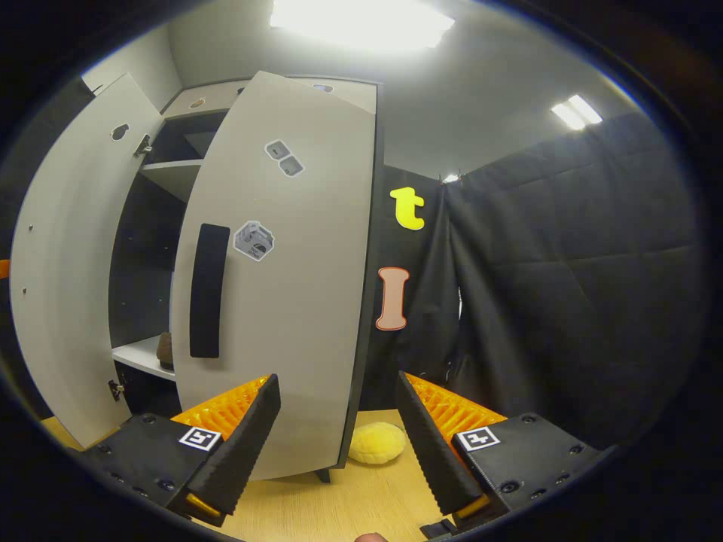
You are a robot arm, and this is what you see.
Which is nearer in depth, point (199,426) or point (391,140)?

point (199,426)

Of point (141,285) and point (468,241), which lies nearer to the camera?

point (141,285)

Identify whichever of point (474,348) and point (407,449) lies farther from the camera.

point (474,348)

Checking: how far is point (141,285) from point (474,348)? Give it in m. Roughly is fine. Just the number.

1.25

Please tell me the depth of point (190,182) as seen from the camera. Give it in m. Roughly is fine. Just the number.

0.43

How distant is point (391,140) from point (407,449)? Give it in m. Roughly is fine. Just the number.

1.65

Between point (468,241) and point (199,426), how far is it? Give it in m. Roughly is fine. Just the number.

1.25

